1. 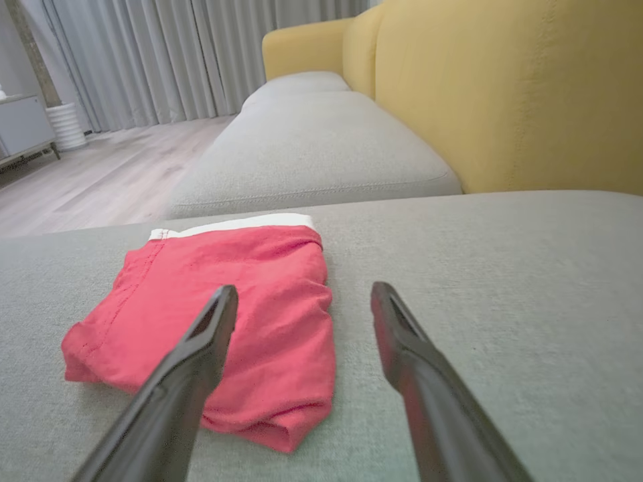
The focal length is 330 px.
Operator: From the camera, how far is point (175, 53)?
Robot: about 3.251m
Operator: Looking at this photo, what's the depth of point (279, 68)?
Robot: about 2.761m
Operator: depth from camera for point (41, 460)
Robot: about 0.154m
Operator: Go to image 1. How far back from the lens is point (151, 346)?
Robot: about 0.176m
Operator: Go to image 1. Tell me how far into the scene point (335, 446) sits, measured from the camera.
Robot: about 0.156m
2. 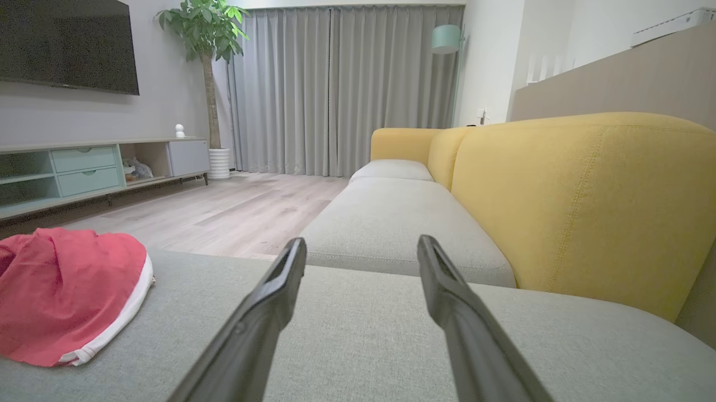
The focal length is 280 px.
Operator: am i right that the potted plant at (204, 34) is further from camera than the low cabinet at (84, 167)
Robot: yep
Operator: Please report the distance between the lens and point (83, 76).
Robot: about 1.925m
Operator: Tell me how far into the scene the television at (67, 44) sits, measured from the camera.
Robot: about 1.792m
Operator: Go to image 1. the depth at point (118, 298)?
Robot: about 0.216m
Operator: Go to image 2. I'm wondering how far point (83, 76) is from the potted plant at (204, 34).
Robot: about 1.366m
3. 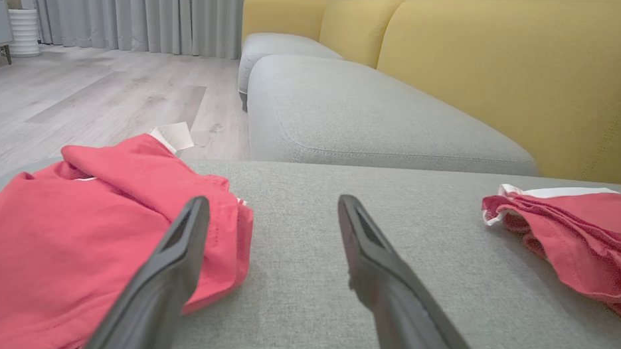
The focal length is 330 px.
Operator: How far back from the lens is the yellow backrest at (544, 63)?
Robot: about 0.775m
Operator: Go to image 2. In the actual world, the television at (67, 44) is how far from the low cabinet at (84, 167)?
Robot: about 0.902m
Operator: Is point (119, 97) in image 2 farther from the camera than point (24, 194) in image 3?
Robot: yep
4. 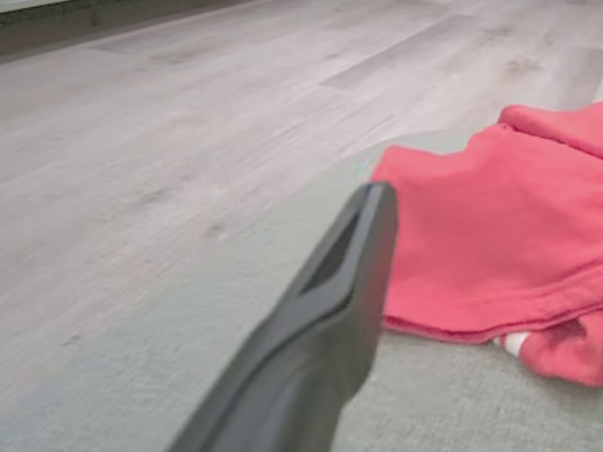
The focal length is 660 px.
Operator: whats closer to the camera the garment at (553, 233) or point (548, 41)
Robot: the garment at (553, 233)
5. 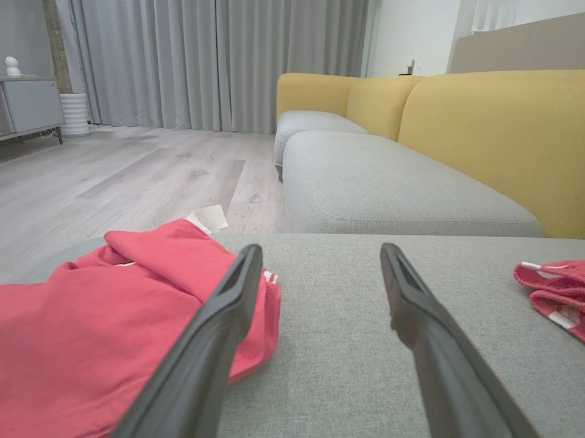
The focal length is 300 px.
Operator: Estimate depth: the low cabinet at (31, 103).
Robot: about 2.159m
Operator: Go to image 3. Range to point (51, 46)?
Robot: about 2.918m
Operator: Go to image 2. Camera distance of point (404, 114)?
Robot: about 3.541m
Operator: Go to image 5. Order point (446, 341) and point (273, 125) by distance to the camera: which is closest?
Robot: point (446, 341)
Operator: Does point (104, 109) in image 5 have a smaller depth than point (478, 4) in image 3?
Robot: nope
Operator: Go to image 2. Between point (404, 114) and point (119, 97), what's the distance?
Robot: about 2.941m
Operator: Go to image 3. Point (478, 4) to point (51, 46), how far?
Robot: about 3.679m
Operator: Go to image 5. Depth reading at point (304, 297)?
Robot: about 0.281m
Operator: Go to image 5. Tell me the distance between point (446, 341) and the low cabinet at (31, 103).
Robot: about 2.897m
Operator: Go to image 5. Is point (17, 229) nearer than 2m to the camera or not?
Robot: yep
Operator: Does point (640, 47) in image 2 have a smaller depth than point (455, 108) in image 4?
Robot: yep
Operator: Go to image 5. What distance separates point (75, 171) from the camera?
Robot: about 1.893m
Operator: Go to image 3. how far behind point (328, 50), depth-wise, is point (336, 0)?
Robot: about 0.466m
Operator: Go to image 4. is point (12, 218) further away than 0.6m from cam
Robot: yep
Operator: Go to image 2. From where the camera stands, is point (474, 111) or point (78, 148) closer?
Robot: point (78, 148)
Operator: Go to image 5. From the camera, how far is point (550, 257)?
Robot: about 0.367m
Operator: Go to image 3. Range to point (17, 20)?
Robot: about 2.237m
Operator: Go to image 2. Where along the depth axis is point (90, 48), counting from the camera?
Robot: about 1.951m
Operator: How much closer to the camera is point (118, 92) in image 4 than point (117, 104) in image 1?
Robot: 1.570m
